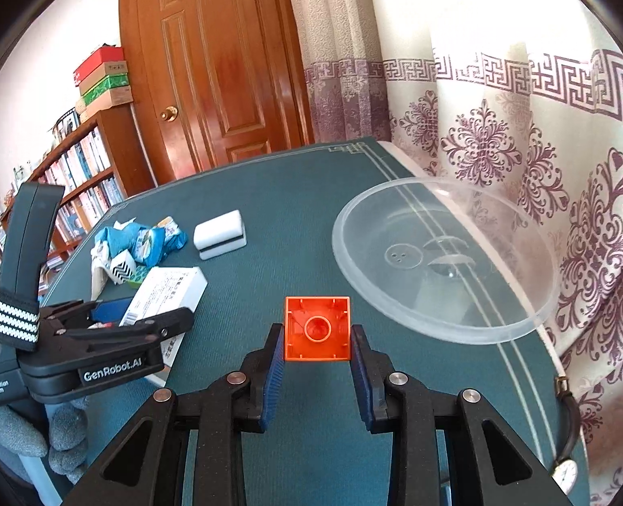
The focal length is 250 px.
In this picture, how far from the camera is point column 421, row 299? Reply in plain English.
Depth: 0.191 metres.
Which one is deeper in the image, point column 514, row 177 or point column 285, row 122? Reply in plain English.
Farther: point column 285, row 122
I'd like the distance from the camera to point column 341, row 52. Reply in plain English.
It's about 0.437 metres away.
